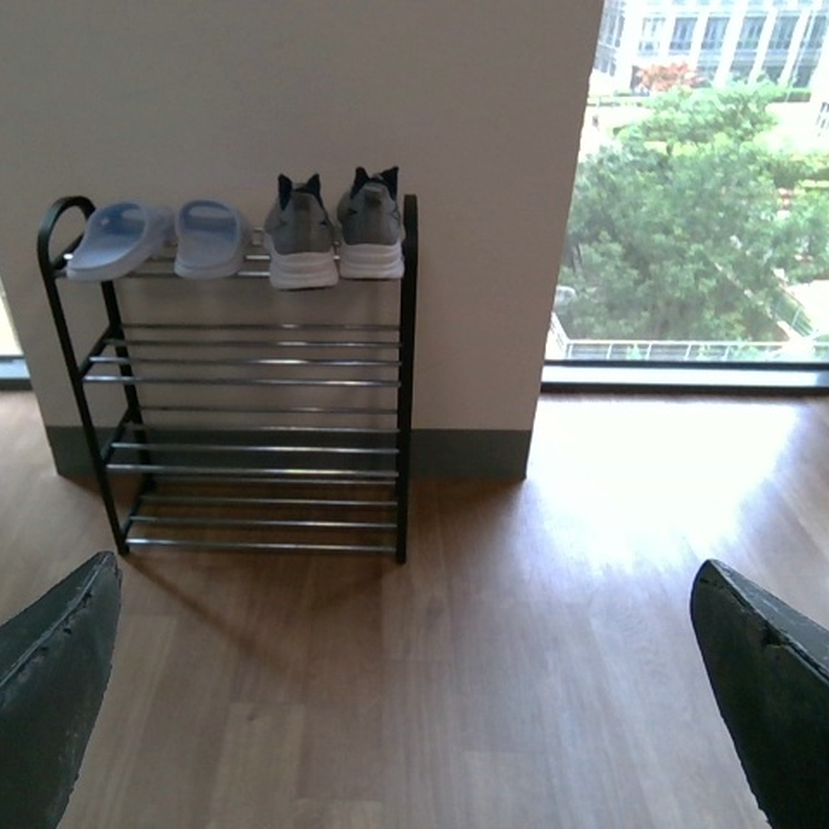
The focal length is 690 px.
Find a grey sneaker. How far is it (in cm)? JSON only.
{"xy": [299, 228], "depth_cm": 89.2}
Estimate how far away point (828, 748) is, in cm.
7.5
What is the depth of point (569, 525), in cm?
121.6
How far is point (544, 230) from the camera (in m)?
1.08
